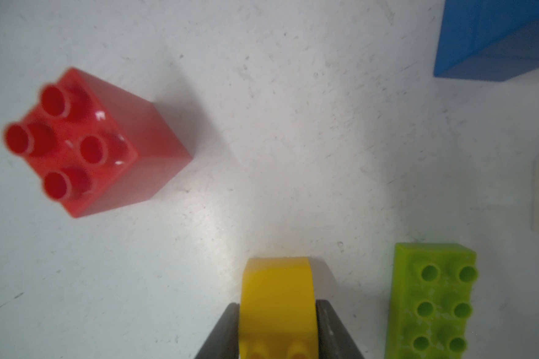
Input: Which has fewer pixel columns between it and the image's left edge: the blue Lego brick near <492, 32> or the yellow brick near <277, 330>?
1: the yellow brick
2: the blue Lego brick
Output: 1: the yellow brick
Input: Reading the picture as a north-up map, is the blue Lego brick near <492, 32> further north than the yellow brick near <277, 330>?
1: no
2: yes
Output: 2: yes
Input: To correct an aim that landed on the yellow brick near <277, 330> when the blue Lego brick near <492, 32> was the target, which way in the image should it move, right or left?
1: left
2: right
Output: 2: right
